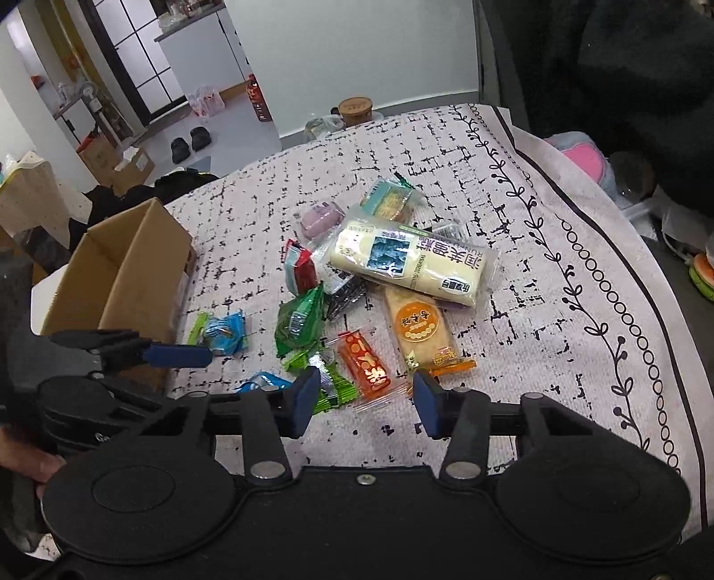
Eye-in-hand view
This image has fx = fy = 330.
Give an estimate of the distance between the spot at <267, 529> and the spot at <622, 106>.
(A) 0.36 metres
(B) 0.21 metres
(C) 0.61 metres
A
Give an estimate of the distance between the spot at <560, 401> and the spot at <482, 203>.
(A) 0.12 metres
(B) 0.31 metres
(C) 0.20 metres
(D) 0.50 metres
C
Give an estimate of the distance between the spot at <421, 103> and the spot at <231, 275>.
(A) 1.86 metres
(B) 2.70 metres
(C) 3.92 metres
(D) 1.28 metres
D
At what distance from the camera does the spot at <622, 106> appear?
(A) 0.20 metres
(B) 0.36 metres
A
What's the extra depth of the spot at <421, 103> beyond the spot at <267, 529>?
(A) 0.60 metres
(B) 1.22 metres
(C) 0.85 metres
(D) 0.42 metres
B
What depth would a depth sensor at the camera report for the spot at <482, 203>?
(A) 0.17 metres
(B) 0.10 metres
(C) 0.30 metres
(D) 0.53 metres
C
